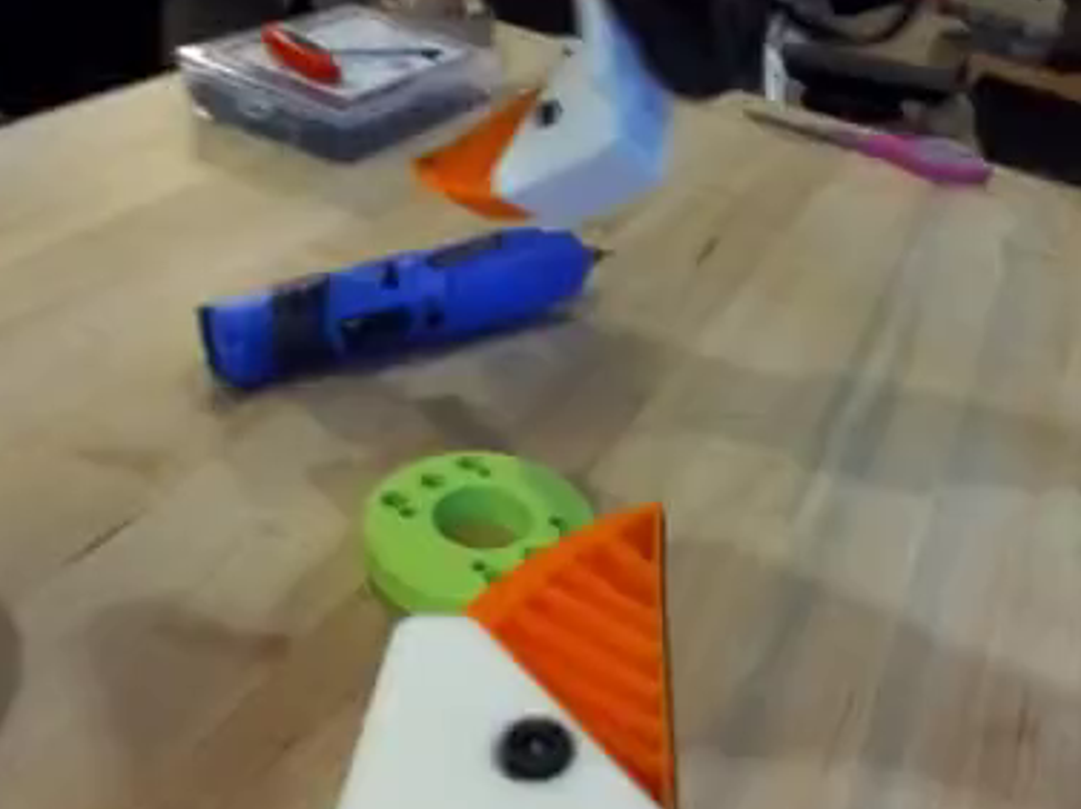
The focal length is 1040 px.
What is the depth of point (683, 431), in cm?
50.9
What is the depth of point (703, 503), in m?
0.466
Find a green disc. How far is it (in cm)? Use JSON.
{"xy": [474, 506], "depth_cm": 42.0}
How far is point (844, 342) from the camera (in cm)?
60.7
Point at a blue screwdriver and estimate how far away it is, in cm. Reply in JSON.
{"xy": [408, 302], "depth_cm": 49.9}
